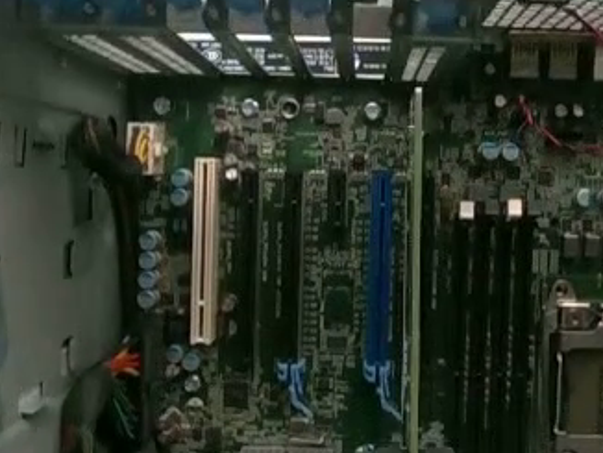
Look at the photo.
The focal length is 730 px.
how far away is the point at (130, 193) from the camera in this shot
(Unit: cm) The point at (130, 193) appears at a camera distance of 34.6cm.
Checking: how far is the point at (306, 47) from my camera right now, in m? The distance between the lens and the point at (306, 47) is 0.265m.
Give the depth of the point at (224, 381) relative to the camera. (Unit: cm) The camera is separated from the point at (224, 381) by 35.7cm.
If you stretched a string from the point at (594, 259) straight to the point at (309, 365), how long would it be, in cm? Taking depth into account, the point at (594, 259) and the point at (309, 365) are 14.6cm apart.
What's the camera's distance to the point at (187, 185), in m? Relative to the camera, the point at (187, 185) sits at a depth of 0.348m.
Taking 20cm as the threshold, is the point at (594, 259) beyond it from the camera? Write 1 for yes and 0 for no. 1
